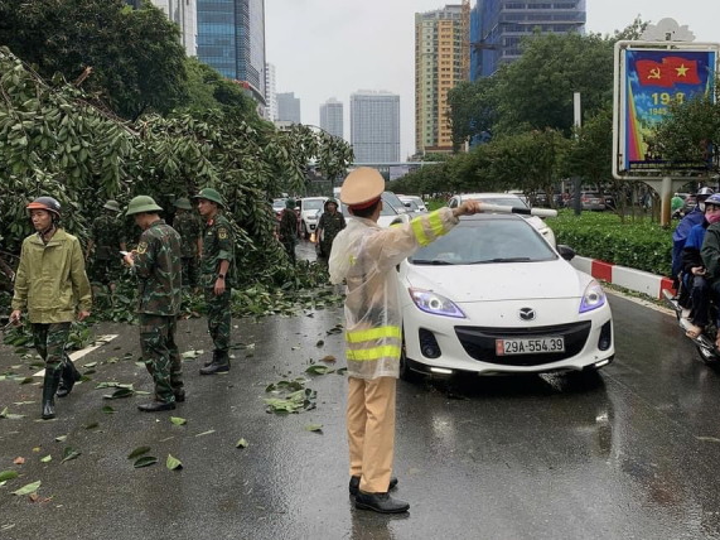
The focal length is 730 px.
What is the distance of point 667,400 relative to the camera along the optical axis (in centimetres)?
576

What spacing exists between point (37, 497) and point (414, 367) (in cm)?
300

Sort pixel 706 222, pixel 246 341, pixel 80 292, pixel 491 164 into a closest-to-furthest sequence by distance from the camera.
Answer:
pixel 80 292
pixel 706 222
pixel 246 341
pixel 491 164

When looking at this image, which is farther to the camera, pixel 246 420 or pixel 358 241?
pixel 246 420

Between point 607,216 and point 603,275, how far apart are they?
10.4 metres

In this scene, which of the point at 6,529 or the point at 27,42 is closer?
the point at 6,529

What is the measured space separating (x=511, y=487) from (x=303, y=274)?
10.1 meters

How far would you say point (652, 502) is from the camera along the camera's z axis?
12.6ft

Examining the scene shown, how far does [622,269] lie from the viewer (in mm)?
12660

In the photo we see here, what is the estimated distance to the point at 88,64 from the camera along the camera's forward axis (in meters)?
26.7

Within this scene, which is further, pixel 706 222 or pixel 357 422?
pixel 706 222

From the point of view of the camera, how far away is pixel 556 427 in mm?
5144

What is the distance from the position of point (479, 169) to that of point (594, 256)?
26.0 metres

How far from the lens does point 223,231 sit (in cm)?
711

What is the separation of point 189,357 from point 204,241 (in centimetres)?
154

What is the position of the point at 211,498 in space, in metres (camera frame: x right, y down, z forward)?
(-0.84, 1.29, 4.12)

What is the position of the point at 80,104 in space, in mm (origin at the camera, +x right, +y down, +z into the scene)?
(-3893, -2306, 10141)

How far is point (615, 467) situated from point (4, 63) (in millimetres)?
8471

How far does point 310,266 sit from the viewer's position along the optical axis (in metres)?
15.1

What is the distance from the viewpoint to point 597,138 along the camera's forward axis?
20132 mm

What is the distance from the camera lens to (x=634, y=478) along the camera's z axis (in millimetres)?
4186

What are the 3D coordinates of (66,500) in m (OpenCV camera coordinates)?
(-1.69, 1.33, 4.21)

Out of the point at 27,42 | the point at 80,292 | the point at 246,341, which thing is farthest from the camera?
the point at 27,42
